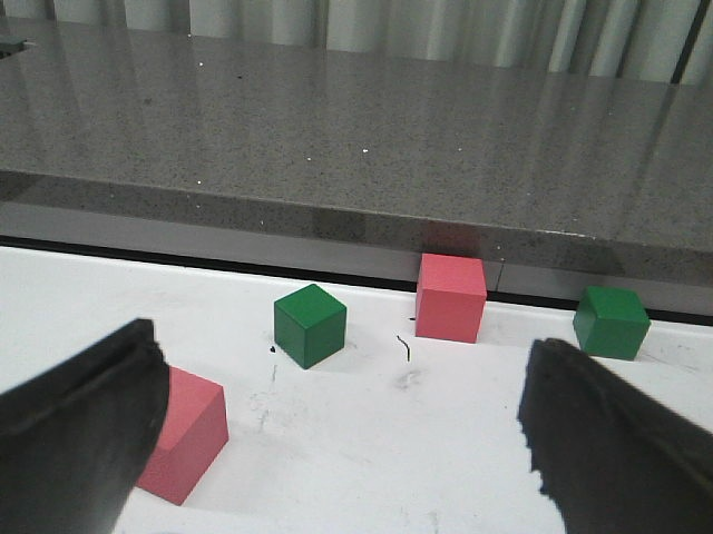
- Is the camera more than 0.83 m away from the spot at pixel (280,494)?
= nope
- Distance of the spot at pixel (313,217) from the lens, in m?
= 0.562
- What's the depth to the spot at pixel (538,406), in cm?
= 10.3
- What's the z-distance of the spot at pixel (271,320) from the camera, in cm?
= 54.3
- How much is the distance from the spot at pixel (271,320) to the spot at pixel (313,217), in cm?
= 11.3
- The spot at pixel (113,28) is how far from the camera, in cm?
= 110.7
